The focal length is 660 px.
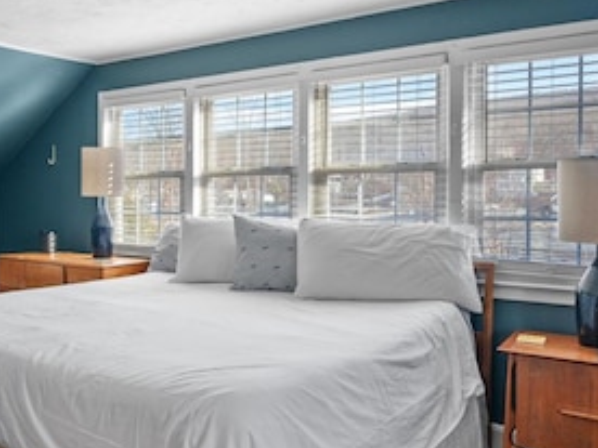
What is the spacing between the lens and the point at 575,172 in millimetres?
2923

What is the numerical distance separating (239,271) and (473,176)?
4.17 ft

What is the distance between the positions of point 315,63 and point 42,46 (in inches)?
72.3

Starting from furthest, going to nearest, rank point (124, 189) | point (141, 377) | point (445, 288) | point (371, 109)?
point (124, 189)
point (371, 109)
point (445, 288)
point (141, 377)

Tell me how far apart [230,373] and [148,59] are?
10.9 ft

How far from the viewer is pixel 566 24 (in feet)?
10.9

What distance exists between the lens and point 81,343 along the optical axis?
2.03m

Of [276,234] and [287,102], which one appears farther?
[287,102]

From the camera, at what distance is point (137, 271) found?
13.9ft

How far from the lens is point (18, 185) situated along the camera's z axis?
17.4 ft

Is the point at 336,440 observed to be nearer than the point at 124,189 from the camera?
Yes

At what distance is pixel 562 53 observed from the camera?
3339mm

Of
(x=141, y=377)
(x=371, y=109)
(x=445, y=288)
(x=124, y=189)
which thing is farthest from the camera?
(x=124, y=189)

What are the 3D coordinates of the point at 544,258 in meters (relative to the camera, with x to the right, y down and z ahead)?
(1.11, 0.16, 3.42)

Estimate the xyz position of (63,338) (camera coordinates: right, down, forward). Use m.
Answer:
(-0.77, 0.38, 2.07)

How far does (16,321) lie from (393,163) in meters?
2.23

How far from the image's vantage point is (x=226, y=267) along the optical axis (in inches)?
139

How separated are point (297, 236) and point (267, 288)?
302 mm

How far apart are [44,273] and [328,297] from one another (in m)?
2.16

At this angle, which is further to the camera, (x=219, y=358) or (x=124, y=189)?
(x=124, y=189)

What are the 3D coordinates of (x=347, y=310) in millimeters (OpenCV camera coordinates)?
(177, 355, 2835)

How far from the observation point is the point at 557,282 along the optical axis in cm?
336

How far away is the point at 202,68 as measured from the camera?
435 cm
